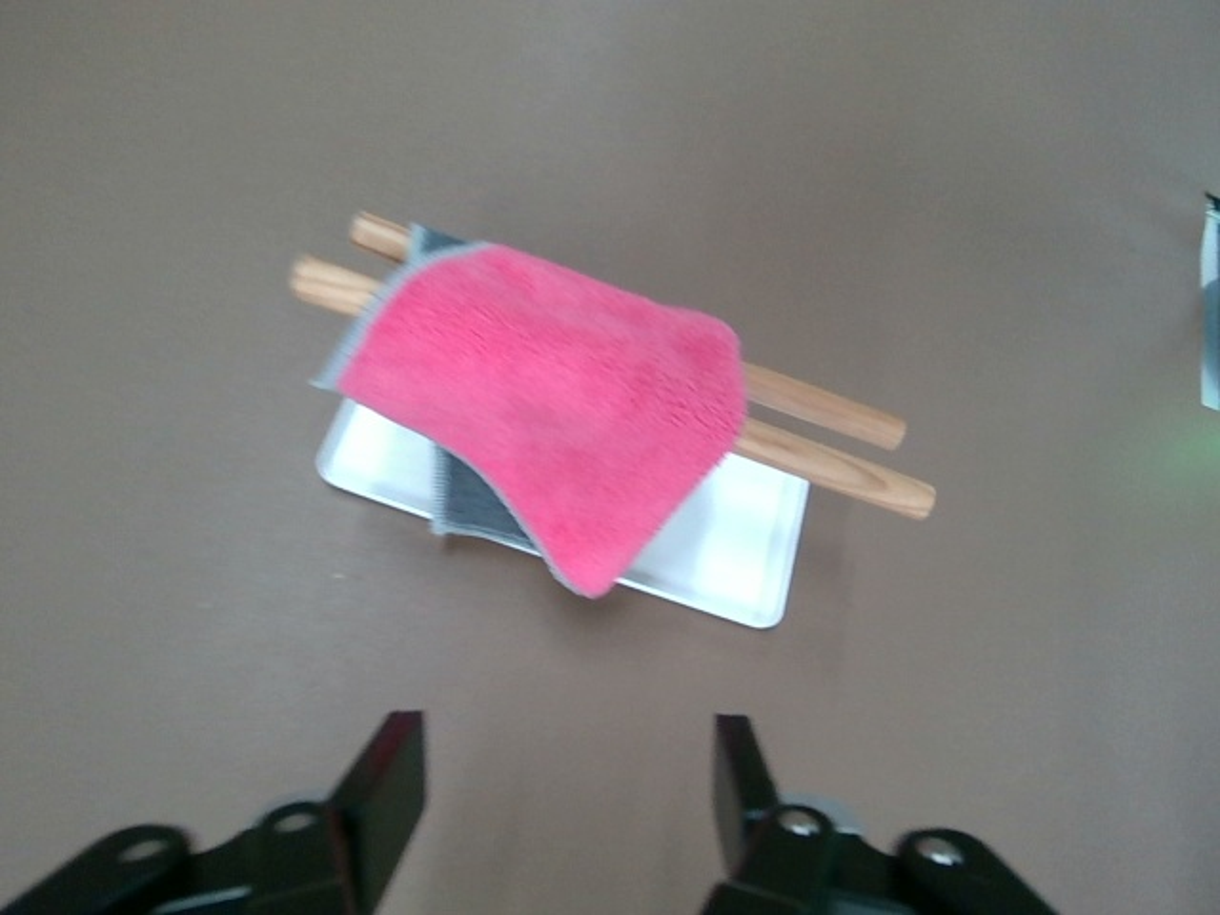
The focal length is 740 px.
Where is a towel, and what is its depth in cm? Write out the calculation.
Pixel: (591, 399)
Endpoints: (408, 259), (689, 490)
Apparent span = √((689 − 408)² + (490 − 259)²) = 364 px
Actual span ≈ 12.6 cm
Distance from the camera = focal length × actual span / apparent span = 740 × 12.6 / 364 = 25.6 cm
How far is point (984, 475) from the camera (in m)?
0.435
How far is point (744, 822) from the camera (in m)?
0.118
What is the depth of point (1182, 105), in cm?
57.2
